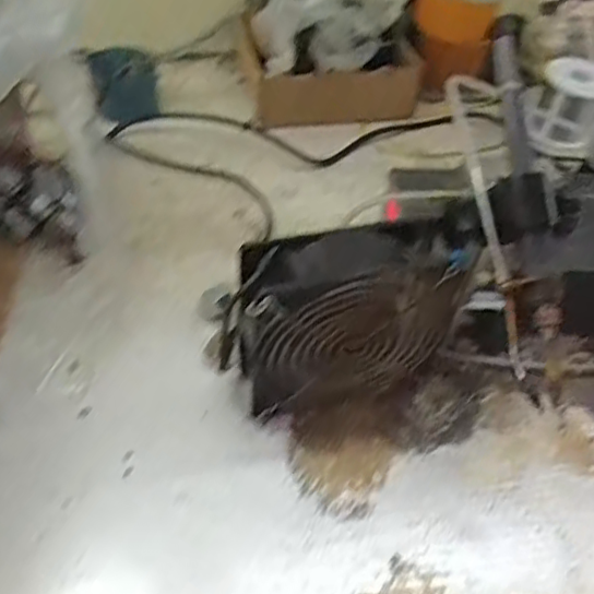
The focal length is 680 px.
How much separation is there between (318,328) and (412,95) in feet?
1.19

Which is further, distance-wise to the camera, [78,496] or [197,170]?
[197,170]

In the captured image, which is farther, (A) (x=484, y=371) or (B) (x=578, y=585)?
(A) (x=484, y=371)

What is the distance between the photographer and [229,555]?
1.221 ft

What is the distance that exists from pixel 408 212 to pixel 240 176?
7.08 inches

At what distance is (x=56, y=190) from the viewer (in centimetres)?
52.6

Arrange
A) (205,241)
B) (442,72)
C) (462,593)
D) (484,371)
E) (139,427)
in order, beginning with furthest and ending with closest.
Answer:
1. (442,72)
2. (205,241)
3. (484,371)
4. (139,427)
5. (462,593)

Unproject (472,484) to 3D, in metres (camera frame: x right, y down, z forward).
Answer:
(0.106, 0.113, 0.412)

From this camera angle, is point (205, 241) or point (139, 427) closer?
point (139, 427)

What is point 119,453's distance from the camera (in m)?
0.41

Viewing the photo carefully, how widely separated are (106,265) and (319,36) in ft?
1.00

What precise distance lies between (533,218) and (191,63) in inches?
18.49

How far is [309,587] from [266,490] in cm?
6.0

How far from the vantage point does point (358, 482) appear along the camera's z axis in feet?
1.34

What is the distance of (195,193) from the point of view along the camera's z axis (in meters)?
0.59

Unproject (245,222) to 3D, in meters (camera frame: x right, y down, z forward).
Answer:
(-0.043, -0.062, 0.559)

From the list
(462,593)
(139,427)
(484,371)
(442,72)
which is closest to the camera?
(462,593)

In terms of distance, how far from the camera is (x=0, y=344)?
0.45m

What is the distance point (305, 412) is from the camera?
0.44 meters

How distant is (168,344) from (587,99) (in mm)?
441

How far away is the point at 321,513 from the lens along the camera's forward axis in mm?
394

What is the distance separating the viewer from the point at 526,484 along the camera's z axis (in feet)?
1.36

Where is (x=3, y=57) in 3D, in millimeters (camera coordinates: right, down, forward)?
(-143, -117, 331)
